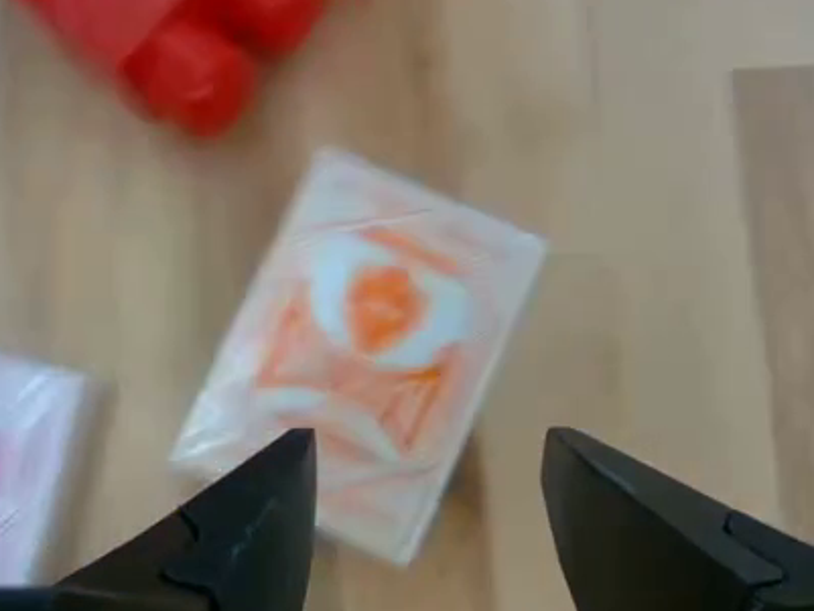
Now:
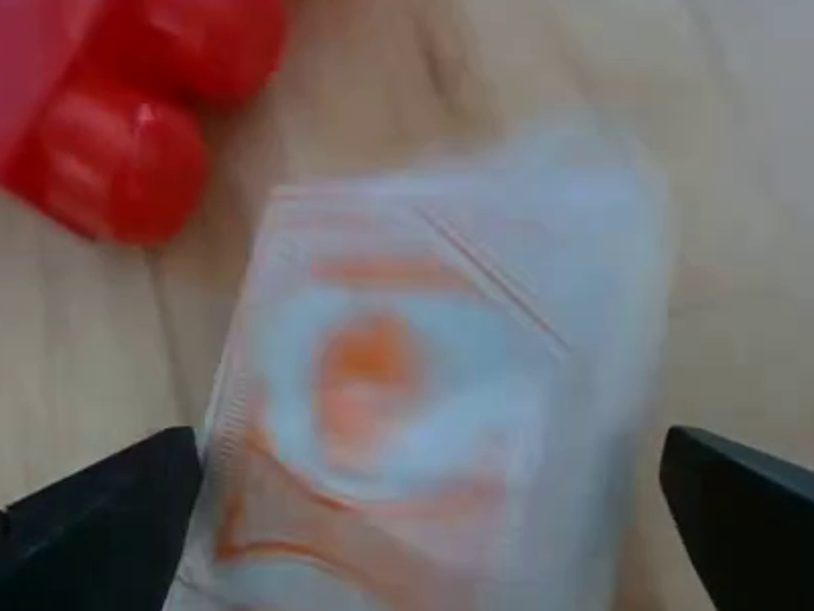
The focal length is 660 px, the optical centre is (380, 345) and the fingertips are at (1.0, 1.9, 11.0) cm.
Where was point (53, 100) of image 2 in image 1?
[162, 25]
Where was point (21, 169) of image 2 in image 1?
[134, 66]
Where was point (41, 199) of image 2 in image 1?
[144, 91]
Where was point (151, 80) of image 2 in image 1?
[227, 25]
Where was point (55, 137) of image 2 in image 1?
[159, 51]
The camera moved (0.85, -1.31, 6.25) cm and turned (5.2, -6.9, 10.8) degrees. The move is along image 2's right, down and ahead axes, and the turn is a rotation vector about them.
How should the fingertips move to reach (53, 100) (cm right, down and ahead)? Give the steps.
Match in image 1: (162, 25)
Lens distortion: small
With the camera's turn undone = (162, 25) rotated by (-5.2, 6.9, -10.8) degrees = (207, 141)
Shift in x = 207 - 53 = 154 px
Pixels from centre = 207 - 380 = -173 px
Depth = (focal length * move right - pixels from centre * move ahead) / shift = (660 * 0.85 - (-173) * 6.25) / 154 = (561 - (-1081.25)) / 154 = 1642.25 / 154 = 10.7 cm
Right of the camera = (x - centre x) * depth / focal length = (53 - 380) * 10.7 / 660 = -5.3 cm
Down from the camera = (y - centre y) * depth / focal length = (100 - 345) * 10.7 / 660 = -4.0 cm
Offset = (right, down, depth) - fingertips = (-5.3, -4.0, 10.7) - (1.0, 1.9, 11.0) = (-6.3, -5.9, -0.3) cm
Would the fingertips close on that exact spot? no
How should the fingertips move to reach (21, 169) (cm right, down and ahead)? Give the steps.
Match in image 1: (134, 66)
Lens distortion: small
With the camera's turn undone = (134, 66) rotated by (-5.2, 6.9, -10.8) degrees = (188, 183)
Shift in x = 188 - 21 = 167 px
Pixels from centre = 188 - 380 = -192 px
Depth = (focal length * move right - pixels from centre * move ahead) / shift = (660 * 0.85 - (-192) * 6.25) / 167 = (561 - (-1200)) / 167 = 1761 / 167 = 10.5 cm
Right of the camera = (x - centre x) * depth / focal length = (21 - 380) * 10.5 / 660 = -5.7 cm
Down from the camera = (y - centre y) * depth / focal length = (169 - 345) * 10.5 / 660 = -2.8 cm
Offset = (right, down, depth) - fingertips = (-5.7, -2.8, 10.5) - (1.0, 1.9, 11.0) = (-6.7, -4.7, -0.5) cm
Would the fingertips close on that exact spot? no
